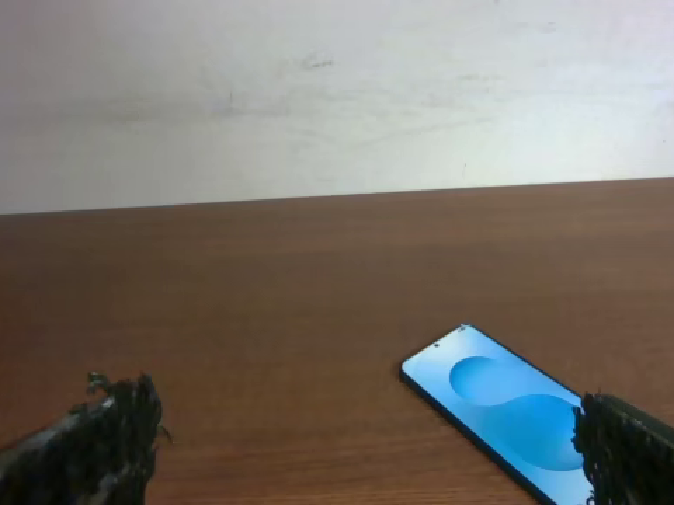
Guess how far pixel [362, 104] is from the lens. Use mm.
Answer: 568 mm.
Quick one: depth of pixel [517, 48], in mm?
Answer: 523 mm.
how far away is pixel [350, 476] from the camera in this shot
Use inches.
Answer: 10.6 in.
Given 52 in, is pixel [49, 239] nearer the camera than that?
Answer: Yes.
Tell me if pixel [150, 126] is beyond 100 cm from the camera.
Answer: No.
